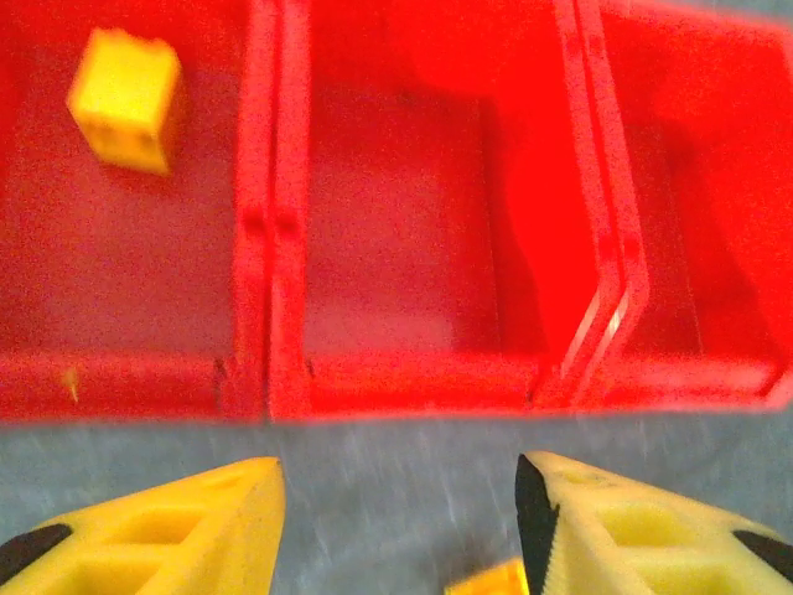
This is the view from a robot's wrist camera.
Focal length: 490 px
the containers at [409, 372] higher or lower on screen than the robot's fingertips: Higher.
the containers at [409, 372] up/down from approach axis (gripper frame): Down by 30 mm.
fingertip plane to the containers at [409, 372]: 80 mm.
